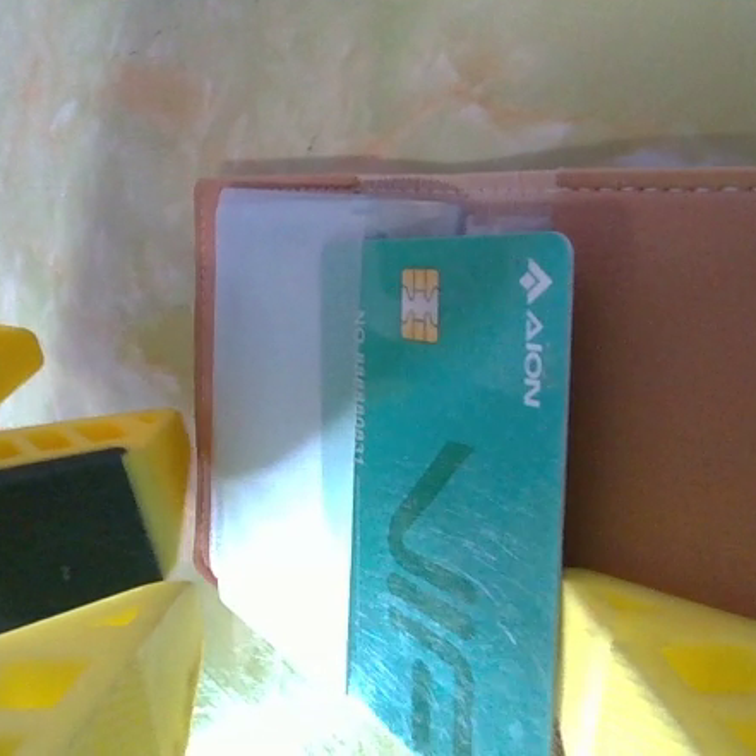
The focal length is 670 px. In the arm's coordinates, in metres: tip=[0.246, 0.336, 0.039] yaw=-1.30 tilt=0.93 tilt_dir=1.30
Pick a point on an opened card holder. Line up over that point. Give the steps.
Opened card holder: at (732, 379)
Where the gripper would land: (454, 576)
Gap right in the picture ≈ 0.038 m
Gap up in the picture ≈ 0.031 m
Picture right, in the arm's axes = (cos(yaw), sin(yaw)) = (cos(-1.30), sin(-1.30)) = (0.267, -0.964)
Picture up, in the arm's axes = (-sin(yaw), cos(yaw)) = (0.964, 0.267)
Move = gap right * picture right + gap up * picture up = 0.038 * (0.267, -0.964) + 0.031 * (0.964, 0.267) = (0.040, -0.028) m
Target = tip + move = (0.246, 0.336) + (0.040, -0.028) = (0.286, 0.308) m
Distance to move = sqrt(0.040^2 + (-0.028)^2) = 0.049 m
Already lined up (within 0.02 m)? 0.049 >= 0.02, so no
